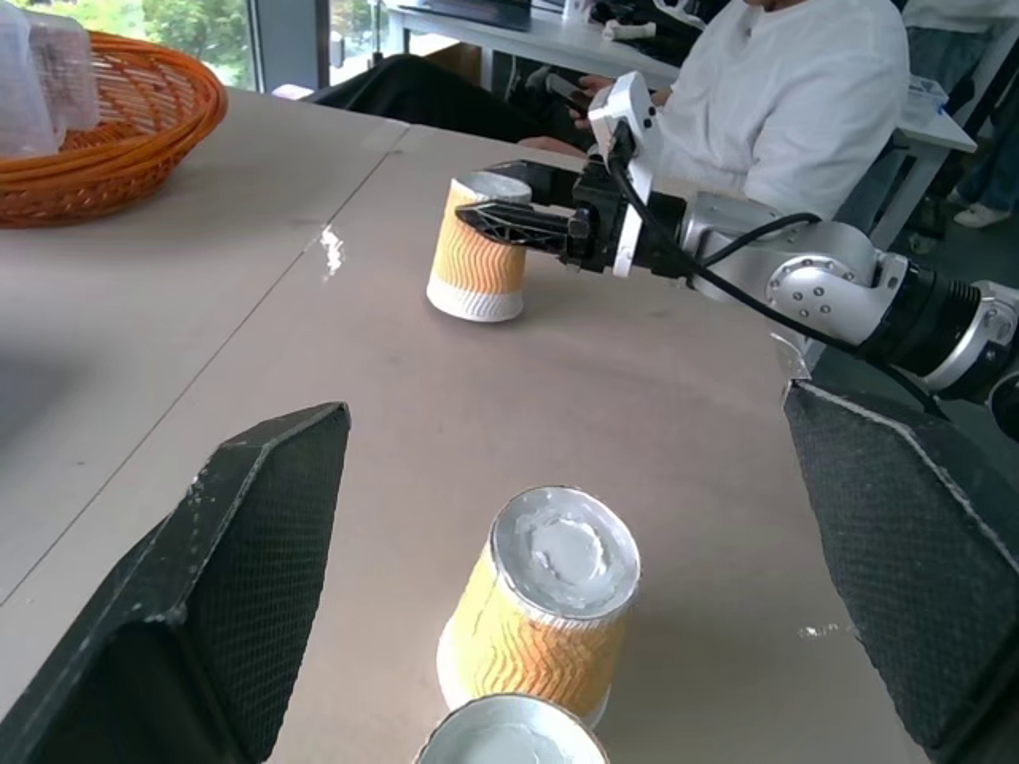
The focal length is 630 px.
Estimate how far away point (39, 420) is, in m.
0.314
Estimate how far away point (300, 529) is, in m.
0.081
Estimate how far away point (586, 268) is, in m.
0.375
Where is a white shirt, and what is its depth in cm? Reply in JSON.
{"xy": [779, 94], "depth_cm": 84.0}
